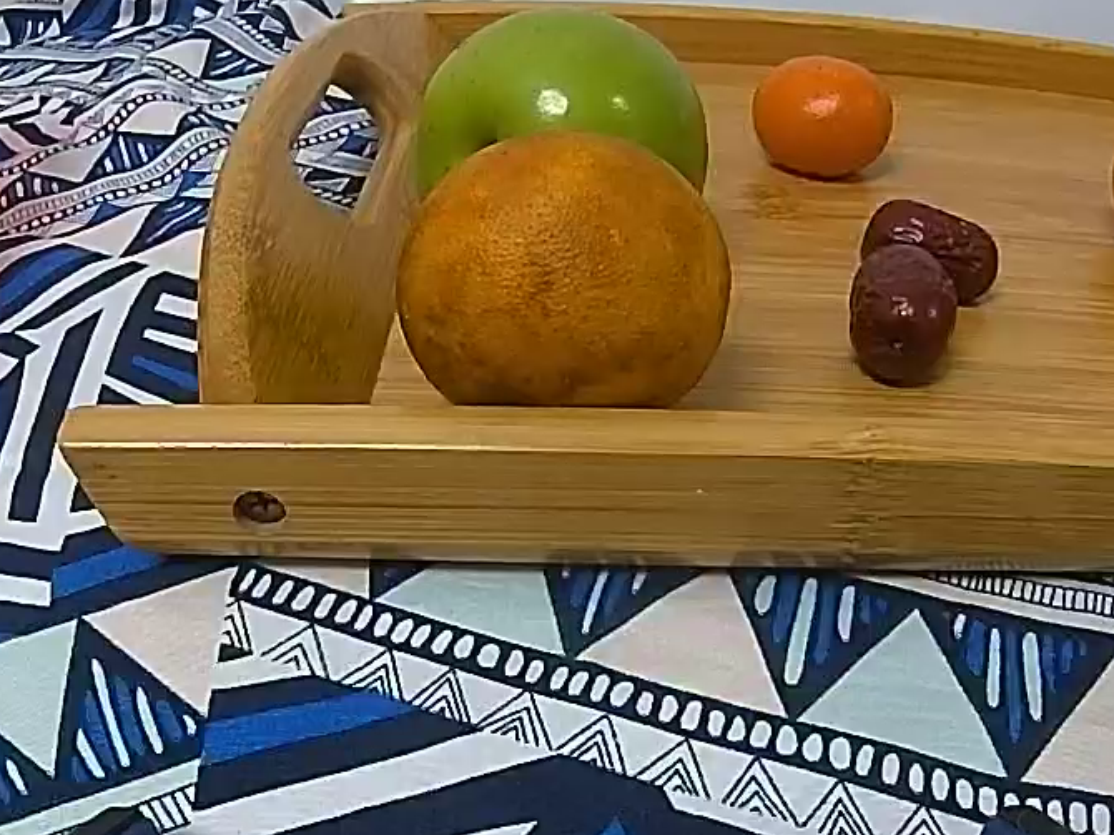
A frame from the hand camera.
In the image, is the large dull orange near (561, 270) down or up with respect to the green apple near (522, 74)?
Answer: Down.
is the large dull orange near (561, 270) more than 3 inches across
Answer: No.
